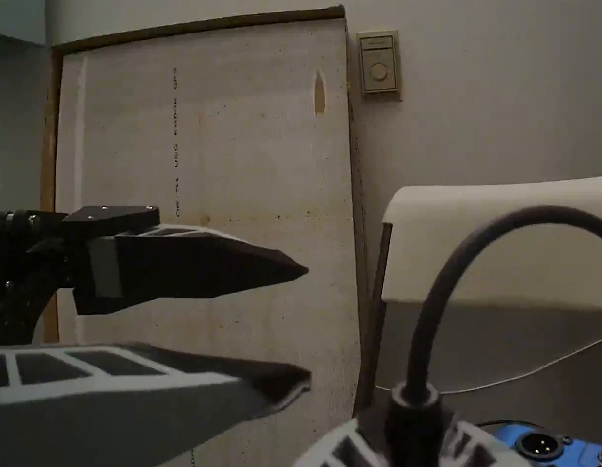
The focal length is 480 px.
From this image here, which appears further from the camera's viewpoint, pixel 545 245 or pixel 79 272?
pixel 545 245

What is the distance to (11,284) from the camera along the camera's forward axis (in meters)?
0.17

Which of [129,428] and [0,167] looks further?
[0,167]

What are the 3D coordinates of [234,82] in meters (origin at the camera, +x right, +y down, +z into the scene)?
(-0.131, -0.290, 0.964)

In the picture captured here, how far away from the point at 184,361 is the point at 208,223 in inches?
33.63

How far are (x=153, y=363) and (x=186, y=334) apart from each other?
2.857ft

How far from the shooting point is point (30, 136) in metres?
1.13

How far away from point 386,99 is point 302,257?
381mm

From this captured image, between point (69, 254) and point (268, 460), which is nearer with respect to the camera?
point (69, 254)

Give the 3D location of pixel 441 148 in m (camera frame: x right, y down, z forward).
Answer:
(0.286, -0.186, 0.990)

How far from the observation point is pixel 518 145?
3.142ft

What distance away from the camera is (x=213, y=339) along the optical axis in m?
0.93

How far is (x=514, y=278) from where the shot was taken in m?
0.70

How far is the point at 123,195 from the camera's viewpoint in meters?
0.99

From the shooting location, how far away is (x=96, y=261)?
197 millimetres

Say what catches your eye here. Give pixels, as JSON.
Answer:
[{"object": "aux cable", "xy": [413, 426]}]

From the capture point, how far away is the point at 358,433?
10.0cm

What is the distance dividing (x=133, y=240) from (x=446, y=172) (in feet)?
2.91
